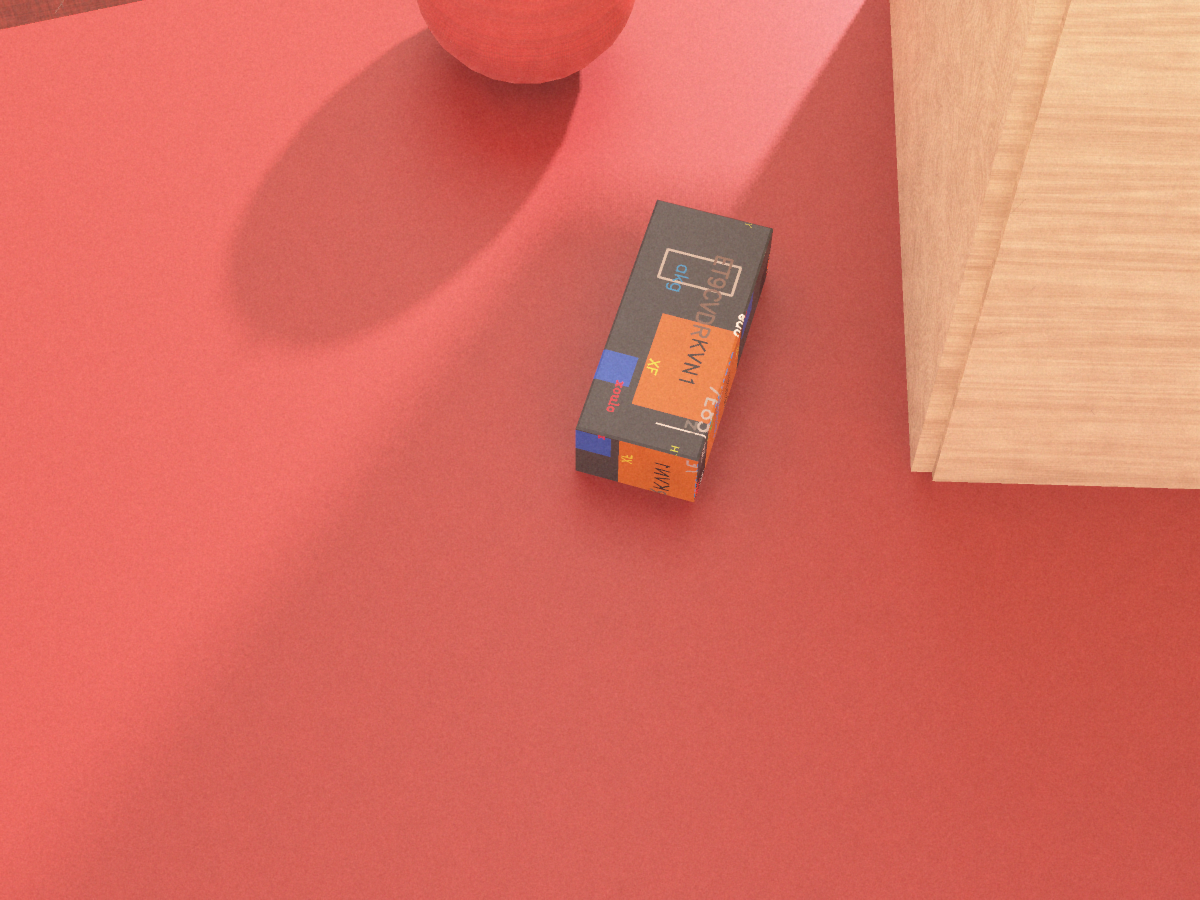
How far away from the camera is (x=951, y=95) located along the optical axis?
699mm

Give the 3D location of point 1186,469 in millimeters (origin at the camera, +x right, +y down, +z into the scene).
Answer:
(196, 7, 754)

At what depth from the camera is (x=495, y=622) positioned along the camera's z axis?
29.05 inches

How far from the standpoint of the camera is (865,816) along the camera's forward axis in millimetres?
706

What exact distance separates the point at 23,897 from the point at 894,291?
14.18 inches

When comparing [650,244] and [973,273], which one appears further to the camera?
[650,244]

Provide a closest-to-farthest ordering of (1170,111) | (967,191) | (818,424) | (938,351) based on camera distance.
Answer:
(1170,111)
(967,191)
(938,351)
(818,424)

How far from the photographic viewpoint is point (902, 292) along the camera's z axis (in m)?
0.803

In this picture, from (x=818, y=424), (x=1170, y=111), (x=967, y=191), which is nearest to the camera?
(x=1170, y=111)

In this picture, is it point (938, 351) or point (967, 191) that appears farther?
point (938, 351)

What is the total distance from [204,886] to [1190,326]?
1.133ft

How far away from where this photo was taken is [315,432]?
77.2 centimetres

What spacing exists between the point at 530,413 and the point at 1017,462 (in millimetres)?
166

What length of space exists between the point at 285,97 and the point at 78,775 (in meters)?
0.274

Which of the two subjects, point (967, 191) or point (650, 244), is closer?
point (967, 191)

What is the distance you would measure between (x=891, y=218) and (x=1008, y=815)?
230mm

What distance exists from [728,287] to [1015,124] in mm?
183

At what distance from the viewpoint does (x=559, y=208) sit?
0.820 m

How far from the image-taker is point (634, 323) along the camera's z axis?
2.494ft

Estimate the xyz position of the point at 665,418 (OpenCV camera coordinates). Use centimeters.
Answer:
(2.2, -1.0, 74.2)

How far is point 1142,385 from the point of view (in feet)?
2.322

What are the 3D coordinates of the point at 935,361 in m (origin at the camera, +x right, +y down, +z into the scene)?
(0.107, -0.028, 0.717)

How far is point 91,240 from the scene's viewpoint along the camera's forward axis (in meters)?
0.811
